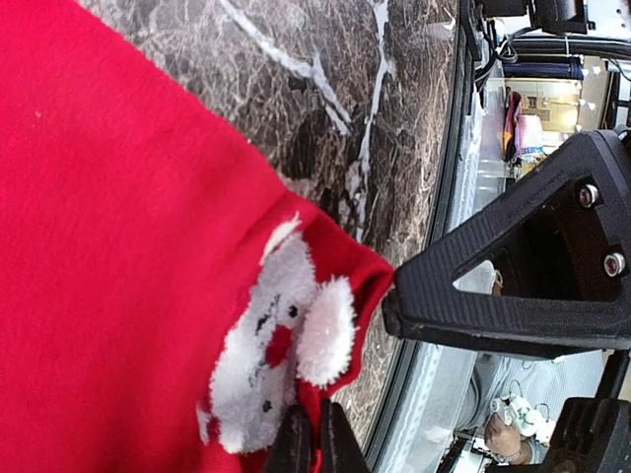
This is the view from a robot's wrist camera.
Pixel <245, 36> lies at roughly 3 in from the camera.
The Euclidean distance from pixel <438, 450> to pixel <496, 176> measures 18 in.
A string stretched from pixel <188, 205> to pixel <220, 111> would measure 1 in.
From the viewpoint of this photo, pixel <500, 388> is 29 in away.
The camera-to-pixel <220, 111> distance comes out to 3 in.
